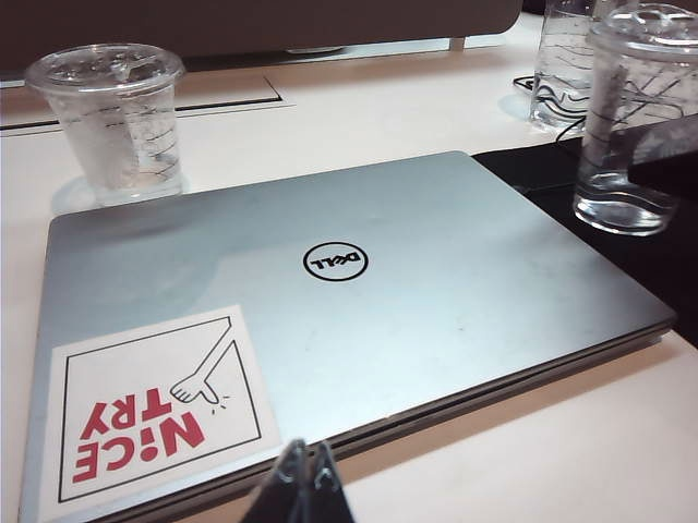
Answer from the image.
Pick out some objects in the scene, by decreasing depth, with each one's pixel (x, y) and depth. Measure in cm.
black cable: [525, 82]; 65.3 cm
clear plastic cup: [563, 76]; 50.0 cm
black mat: [665, 263]; 34.0 cm
clear plastic cup: [113, 105]; 30.5 cm
clear plastic cup: [644, 110]; 29.9 cm
silver laptop: [383, 302]; 27.8 cm

